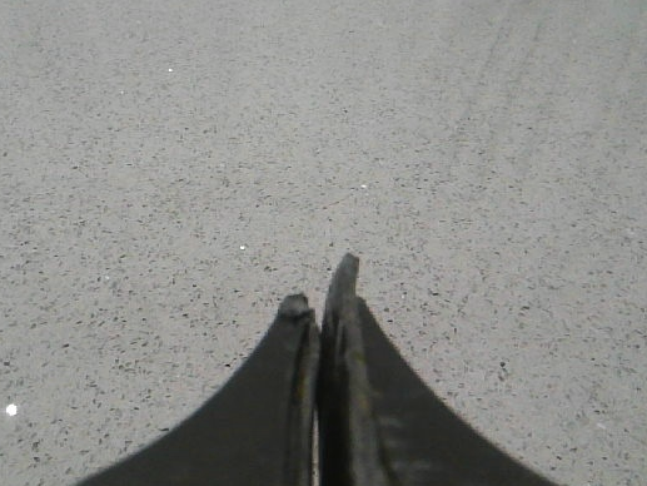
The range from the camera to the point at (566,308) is 32.6 centimeters.
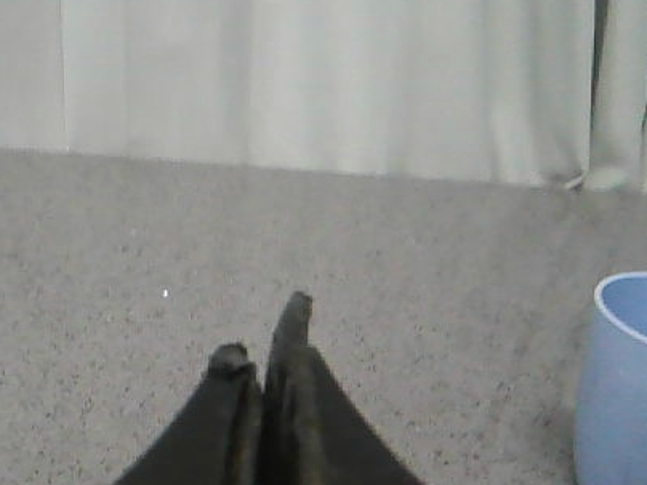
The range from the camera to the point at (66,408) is 42.8 centimeters.
